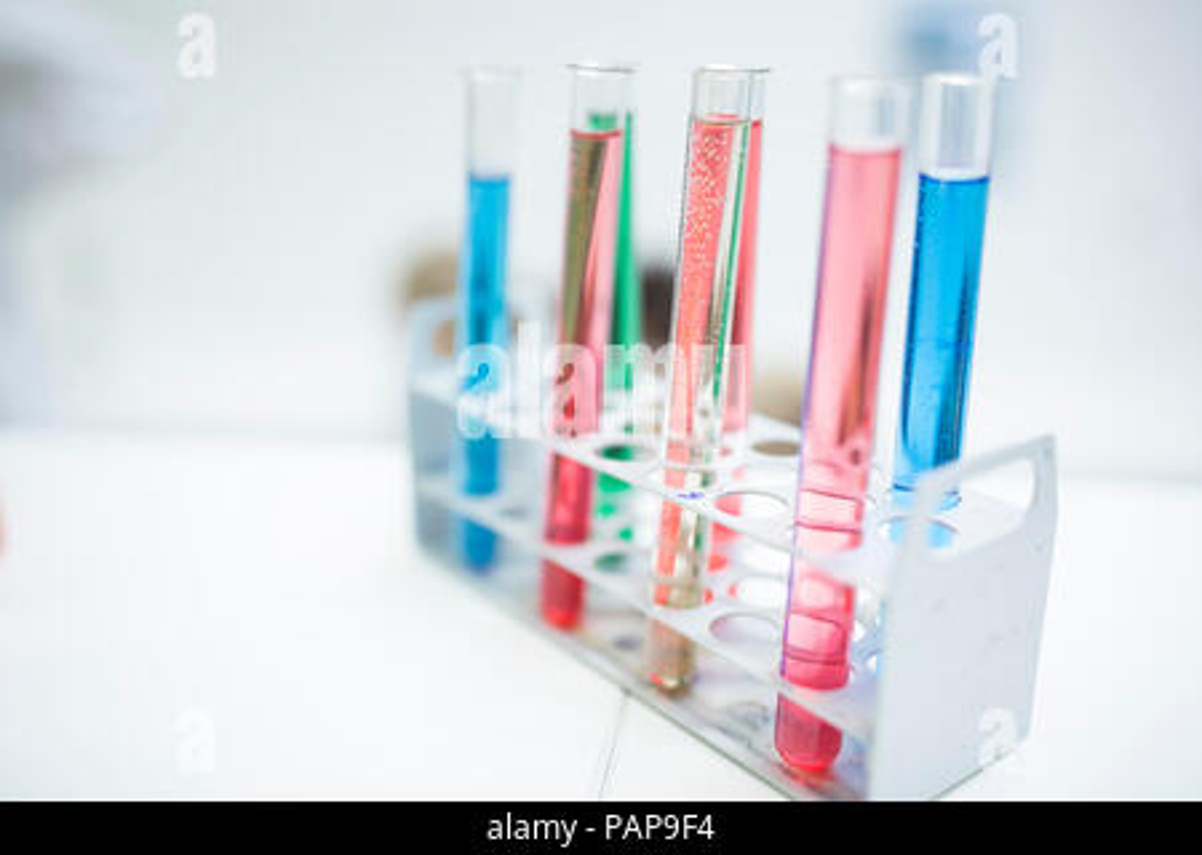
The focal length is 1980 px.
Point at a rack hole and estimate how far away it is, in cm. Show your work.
Position in the image: (751, 503)
Edges: (719, 500), (786, 506)
Size in pixels = √((786 - 719)² + (506 - 500)²) = 67 px
Physical size ≈ 1.7 cm
Distance from the camera = focal length × physical size / size in pixels = 1980 × 1.7 / 67 = 50.2 cm
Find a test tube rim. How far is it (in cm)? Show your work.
Position in the image: (880, 92)
Edges: (829, 97), (909, 121)
Size in pixels = √((909 - 829)² + (121 - 97)²) = 84 px
Physical size ≈ 1.8 cm
Distance from the camera = focal length × physical size / size in pixels = 1980 × 1.8 / 84 = 42.4 cm
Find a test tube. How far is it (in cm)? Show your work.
Position in the image: (840, 399)
Edges: (802, 768), (872, 78)
Size in pixels = √((872 - 802)² + (768 - 78)²) = 694 px
Physical size ≈ 15.5 cm
Distance from the camera = focal length × physical size / size in pixels = 1980 × 15.5 / 694 = 44.2 cm
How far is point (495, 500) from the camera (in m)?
0.568
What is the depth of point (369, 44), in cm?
65.5
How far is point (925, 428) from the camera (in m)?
0.460
